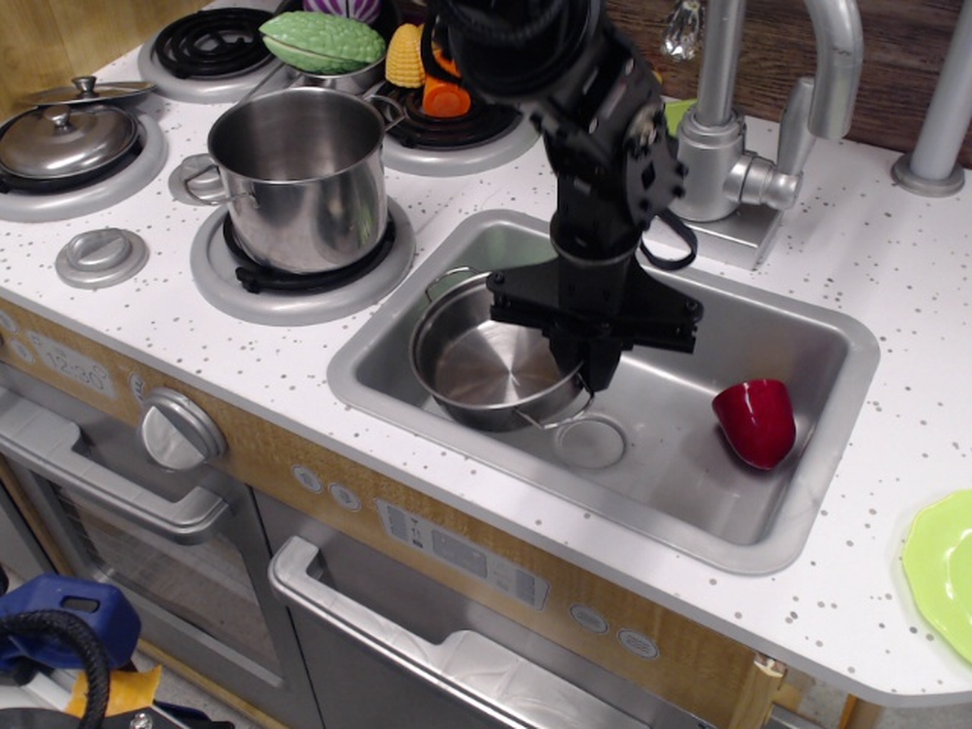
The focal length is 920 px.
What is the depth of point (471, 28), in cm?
25.7
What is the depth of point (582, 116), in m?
0.314
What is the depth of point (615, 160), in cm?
34.3
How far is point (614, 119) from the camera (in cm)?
32.2
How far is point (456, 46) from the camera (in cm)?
28.7
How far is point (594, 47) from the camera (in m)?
0.272
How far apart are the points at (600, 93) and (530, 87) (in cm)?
4.6
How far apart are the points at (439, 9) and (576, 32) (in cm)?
4.1
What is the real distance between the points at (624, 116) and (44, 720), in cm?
26.4
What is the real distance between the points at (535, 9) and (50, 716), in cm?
24.1
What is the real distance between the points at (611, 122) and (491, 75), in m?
0.064
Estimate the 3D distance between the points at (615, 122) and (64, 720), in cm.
25.6
